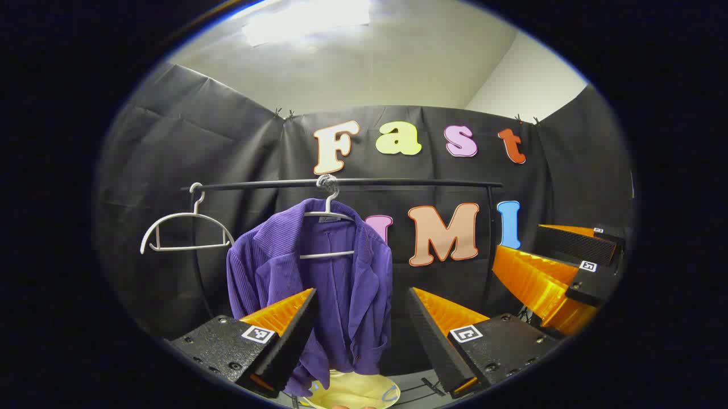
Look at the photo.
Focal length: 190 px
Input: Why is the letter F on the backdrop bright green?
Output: It isn't green; it's a peach-orange color.
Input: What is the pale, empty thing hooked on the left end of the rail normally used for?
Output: It is a hanger, used for hanging up clothes.
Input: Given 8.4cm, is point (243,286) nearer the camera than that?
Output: no
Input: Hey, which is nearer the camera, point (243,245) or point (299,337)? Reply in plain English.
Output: Weighing point (243,245) against point (299,337) for camera distance, the nearer is point (299,337).
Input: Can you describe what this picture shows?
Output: A fisheye view shows black and orange grippers in front of a clothes rail holding a purple jacket and an empty hanger, with colorful letters on a black backdrop.
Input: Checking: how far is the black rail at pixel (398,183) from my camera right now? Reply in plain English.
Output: From the look of it, the black rail at pixel (398,183) is 37.8cm from the camera.
